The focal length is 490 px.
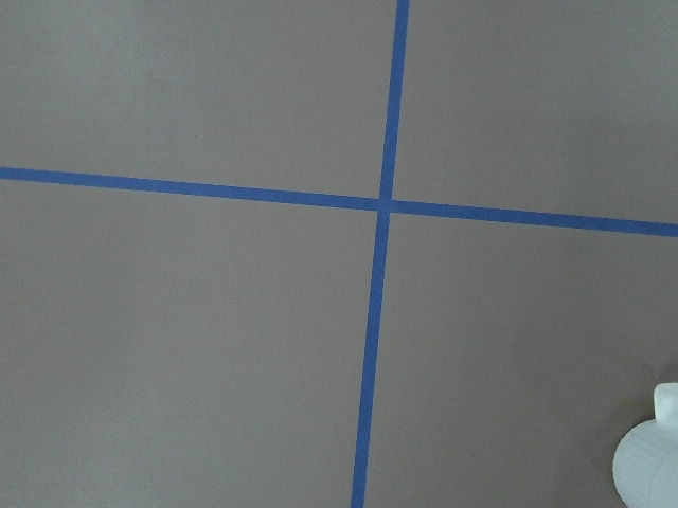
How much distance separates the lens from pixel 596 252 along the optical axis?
37.6 cm

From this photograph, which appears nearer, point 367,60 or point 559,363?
point 559,363

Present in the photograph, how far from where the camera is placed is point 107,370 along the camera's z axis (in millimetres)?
400

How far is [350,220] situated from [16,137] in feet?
0.969

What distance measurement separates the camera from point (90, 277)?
406 millimetres

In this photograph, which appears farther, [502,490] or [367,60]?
[367,60]

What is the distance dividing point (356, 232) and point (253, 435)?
0.591 ft

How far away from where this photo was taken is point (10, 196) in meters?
0.416

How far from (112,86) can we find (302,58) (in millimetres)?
162

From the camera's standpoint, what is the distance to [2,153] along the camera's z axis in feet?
1.374

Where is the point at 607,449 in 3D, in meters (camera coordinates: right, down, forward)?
(0.201, 0.145, 0.367)

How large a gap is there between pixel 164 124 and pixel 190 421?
244mm

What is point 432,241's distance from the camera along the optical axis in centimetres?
38.6

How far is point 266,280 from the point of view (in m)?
0.395

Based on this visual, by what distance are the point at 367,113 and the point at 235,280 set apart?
6.76 inches

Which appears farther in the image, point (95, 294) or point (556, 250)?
point (95, 294)

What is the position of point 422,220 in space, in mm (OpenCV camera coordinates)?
(66, -28, 388)

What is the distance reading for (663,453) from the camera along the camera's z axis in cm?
32.7

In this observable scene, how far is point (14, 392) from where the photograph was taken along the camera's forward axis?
40.5cm

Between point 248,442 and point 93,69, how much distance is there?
33.7 cm

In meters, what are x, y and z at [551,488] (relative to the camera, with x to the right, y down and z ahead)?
(0.160, 0.175, 0.369)
